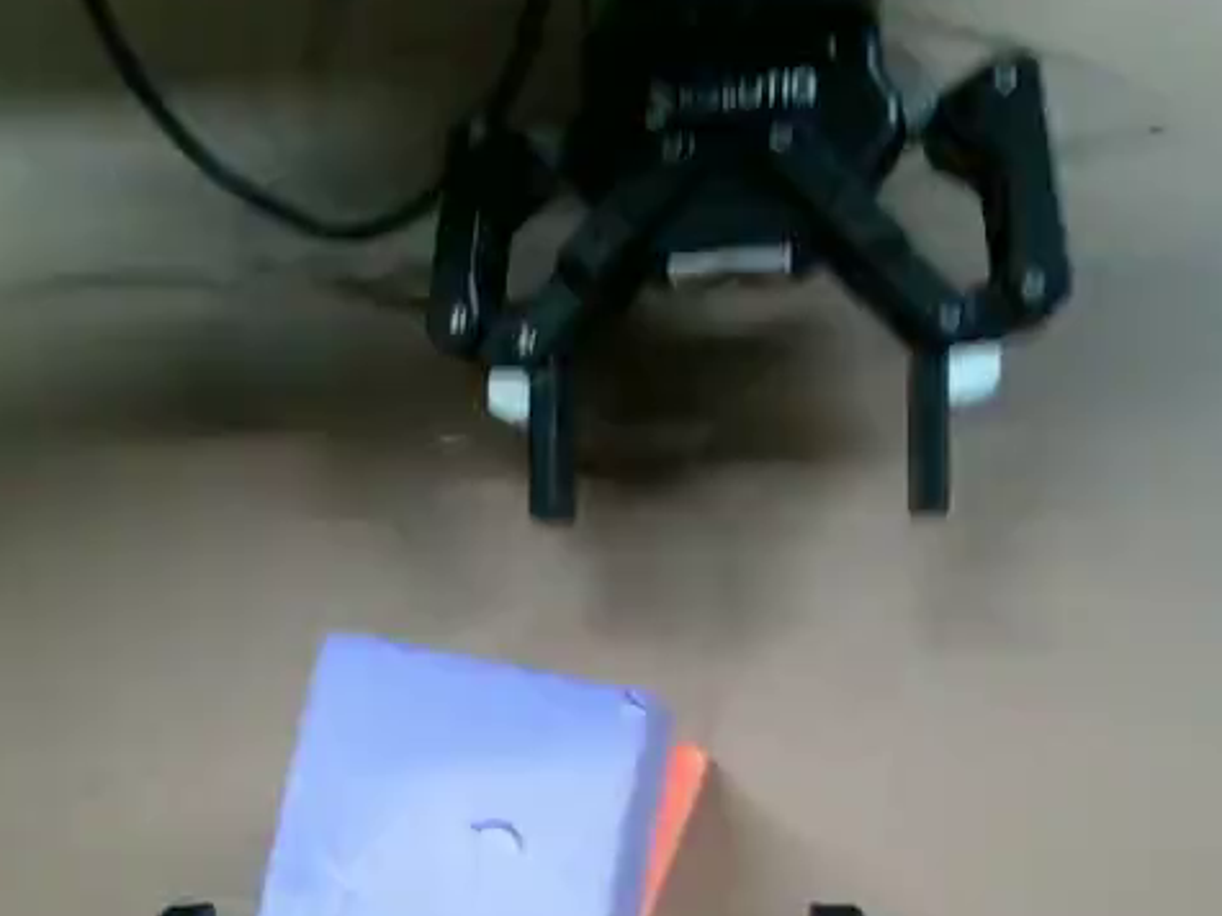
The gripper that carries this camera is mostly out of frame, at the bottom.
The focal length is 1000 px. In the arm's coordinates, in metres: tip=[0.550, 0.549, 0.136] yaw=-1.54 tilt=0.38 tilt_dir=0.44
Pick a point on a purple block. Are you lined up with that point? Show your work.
Purple block: pixel (474, 798)
Spot straight below the gripper: (550, 899)
Error right in the image ≈ -0.014 m
Error up in the image ≈ 0.017 m
Image right, in the arm's axes = (cos(yaw), sin(yaw)) = (cos(-1.54), sin(-1.54)) = (0.031, -1.000)
Image up, in the arm's axes = (-sin(yaw), cos(yaw)) = (1.000, 0.031)
Move = error right × image right + error up × image up = -0.014 × (0.031, -1.000) + 0.017 × (1.000, 0.031) = (0.017, 0.015) m
Target = tip + move = (0.550, 0.549) + (0.017, 0.015) = (0.567, 0.564) m
Distance to move = √(0.017² + 0.015²) = 0.023 m
Lined up (within 0.02 m)? 0.023 ≥ 0.02, so no
